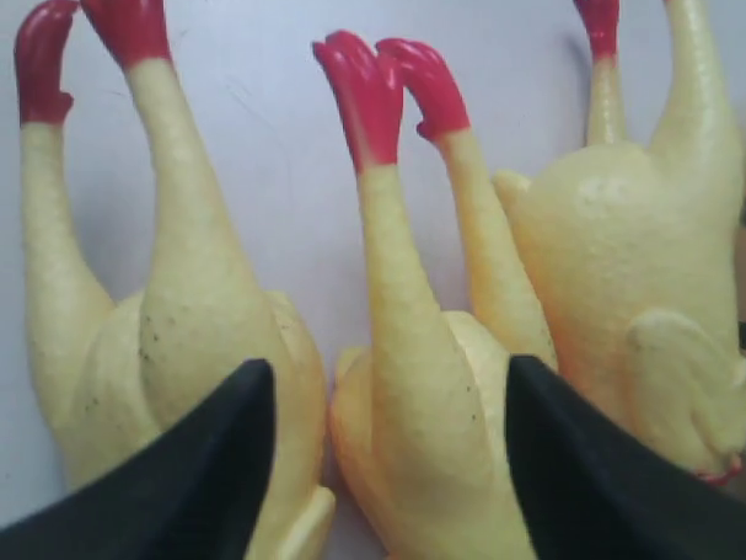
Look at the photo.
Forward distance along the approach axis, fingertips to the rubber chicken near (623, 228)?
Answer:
92 millimetres
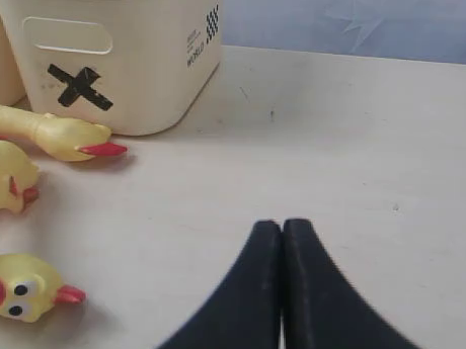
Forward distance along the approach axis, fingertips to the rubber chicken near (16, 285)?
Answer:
136 millimetres
